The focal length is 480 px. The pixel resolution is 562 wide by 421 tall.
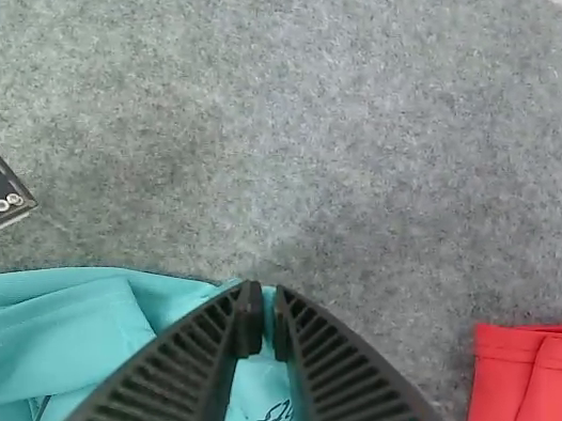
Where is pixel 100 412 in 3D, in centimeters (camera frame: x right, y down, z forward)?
(-3.2, 3.6, 8.6)

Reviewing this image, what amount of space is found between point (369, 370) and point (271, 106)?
8.37 inches

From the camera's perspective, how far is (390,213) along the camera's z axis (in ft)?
0.94

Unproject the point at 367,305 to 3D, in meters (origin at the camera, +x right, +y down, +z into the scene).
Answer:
(0.051, 0.056, 0.280)

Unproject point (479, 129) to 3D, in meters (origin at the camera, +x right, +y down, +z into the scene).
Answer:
(0.123, -0.050, 0.296)

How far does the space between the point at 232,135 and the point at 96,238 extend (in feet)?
0.31

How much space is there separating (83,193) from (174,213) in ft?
0.16

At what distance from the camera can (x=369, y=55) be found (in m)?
0.29

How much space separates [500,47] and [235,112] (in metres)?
0.17

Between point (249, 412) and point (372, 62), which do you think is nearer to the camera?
point (249, 412)

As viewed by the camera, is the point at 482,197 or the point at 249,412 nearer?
the point at 249,412

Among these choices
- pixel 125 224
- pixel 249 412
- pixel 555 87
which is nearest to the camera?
pixel 249 412

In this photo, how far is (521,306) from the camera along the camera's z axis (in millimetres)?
288

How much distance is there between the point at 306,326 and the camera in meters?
0.12

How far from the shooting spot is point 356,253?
282 millimetres

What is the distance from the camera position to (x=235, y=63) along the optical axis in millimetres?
287

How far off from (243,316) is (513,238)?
22.8 cm

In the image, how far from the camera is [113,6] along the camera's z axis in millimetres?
284

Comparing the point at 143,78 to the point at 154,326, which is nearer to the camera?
the point at 154,326

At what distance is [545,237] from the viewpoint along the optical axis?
293 millimetres

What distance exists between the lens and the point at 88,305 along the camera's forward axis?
0.23 metres

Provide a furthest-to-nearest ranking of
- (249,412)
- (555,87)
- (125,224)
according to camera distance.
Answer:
(555,87)
(125,224)
(249,412)

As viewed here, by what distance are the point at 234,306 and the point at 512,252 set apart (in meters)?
0.23
